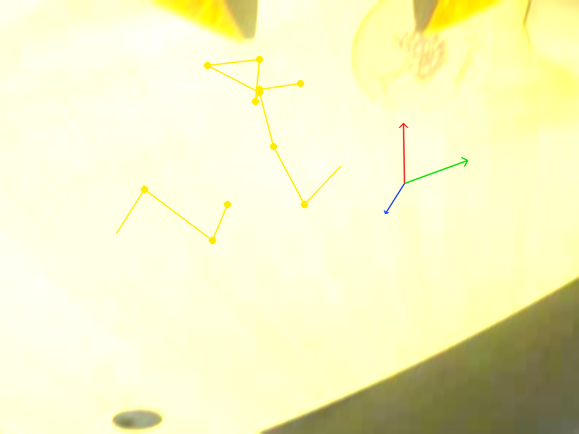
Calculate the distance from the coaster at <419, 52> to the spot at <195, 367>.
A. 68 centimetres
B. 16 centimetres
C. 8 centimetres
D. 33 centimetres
D
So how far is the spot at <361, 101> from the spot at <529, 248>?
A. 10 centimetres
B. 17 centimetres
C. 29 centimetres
C
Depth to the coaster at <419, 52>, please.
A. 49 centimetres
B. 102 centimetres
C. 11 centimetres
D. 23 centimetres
D
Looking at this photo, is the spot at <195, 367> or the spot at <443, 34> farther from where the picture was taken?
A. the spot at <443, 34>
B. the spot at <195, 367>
B
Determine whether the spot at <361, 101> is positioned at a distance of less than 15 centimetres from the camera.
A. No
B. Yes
A
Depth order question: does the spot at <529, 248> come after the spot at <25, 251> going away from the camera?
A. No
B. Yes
B
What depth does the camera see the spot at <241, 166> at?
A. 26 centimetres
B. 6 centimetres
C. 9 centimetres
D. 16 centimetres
A
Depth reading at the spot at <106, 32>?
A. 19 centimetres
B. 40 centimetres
A
